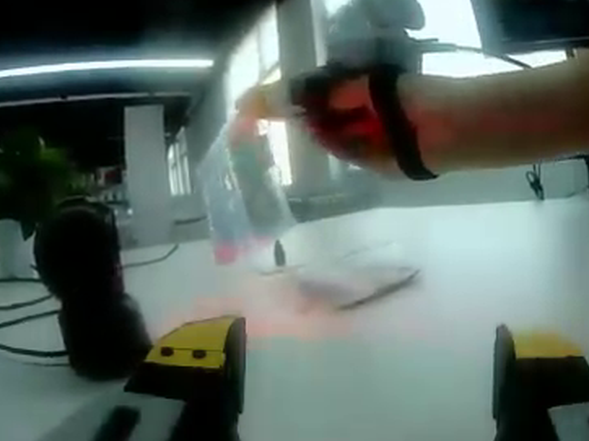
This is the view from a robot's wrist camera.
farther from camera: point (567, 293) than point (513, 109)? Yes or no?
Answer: Yes
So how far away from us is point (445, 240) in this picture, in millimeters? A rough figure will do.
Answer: 553 mm
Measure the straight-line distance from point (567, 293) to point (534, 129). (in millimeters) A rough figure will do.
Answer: 164 mm
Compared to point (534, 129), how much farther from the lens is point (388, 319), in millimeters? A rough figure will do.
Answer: 125 mm
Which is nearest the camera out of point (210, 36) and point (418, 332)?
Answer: Point (418, 332)
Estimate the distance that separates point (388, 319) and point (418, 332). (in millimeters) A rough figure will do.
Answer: 44 mm
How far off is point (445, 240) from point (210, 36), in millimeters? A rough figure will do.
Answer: 3269 mm
